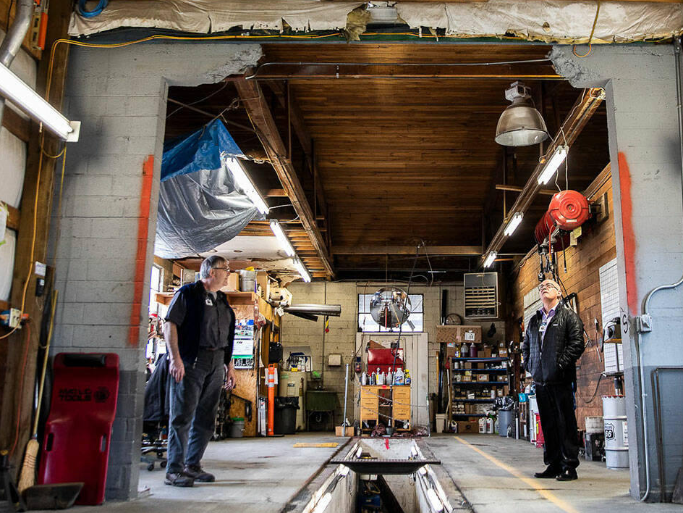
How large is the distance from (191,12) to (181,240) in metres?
3.19

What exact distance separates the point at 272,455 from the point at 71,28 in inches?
195

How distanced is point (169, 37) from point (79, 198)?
4.57ft

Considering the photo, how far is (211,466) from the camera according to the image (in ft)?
20.7

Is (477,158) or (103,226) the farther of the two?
(477,158)

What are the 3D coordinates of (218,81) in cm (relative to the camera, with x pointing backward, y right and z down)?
(-489, -92, -132)

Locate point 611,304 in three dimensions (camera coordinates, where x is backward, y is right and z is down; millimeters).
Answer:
(-7050, 3029, 541)

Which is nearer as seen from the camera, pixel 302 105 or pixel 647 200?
pixel 647 200

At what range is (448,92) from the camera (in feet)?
27.2

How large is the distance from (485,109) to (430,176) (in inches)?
101

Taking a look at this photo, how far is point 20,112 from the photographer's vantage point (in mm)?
4349

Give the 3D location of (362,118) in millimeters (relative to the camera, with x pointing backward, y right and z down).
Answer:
(-9155, 300, -1971)

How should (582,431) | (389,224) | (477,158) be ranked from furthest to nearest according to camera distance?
(389,224) > (477,158) > (582,431)

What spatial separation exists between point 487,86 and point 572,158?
8.89 feet

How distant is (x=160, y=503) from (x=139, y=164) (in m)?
2.31

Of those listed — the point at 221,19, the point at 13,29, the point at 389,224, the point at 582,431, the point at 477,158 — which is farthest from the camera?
the point at 389,224

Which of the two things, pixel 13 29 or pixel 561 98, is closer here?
pixel 13 29

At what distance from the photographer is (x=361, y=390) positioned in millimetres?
11584

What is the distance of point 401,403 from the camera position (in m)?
11.5

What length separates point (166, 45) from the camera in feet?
16.3

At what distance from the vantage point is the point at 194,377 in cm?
483

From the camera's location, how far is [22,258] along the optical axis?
4.32 m

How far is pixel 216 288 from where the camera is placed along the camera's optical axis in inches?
198
